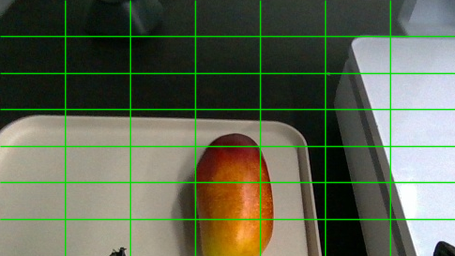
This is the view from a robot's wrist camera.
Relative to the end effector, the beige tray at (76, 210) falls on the left.
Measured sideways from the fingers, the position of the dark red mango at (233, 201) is 17 millimeters left.
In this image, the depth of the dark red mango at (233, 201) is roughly 268 millimeters.
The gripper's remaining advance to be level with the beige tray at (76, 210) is 186 millimeters.
